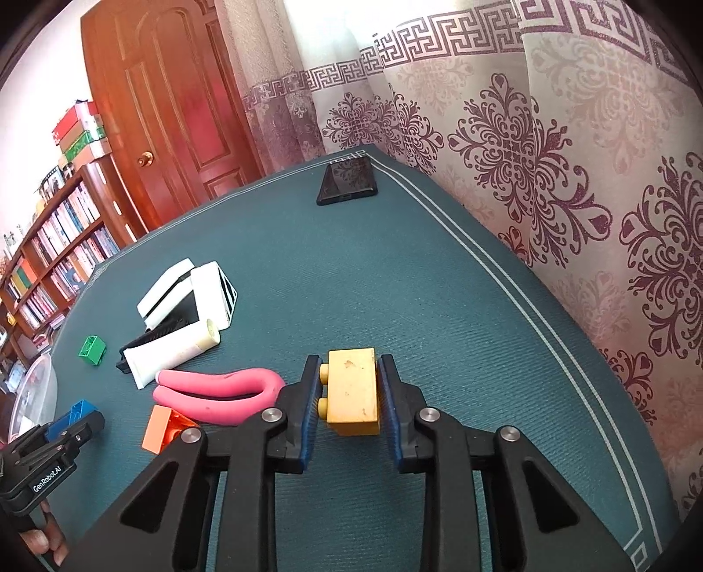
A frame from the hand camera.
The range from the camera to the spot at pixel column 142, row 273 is 0.35 metres.
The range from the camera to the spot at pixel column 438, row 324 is 0.17 metres.
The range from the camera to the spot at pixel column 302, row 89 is 0.46 metres.
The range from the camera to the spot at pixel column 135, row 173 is 0.88 metres.
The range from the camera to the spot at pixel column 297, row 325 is 0.19 metres.
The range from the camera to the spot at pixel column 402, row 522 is 0.09 metres.
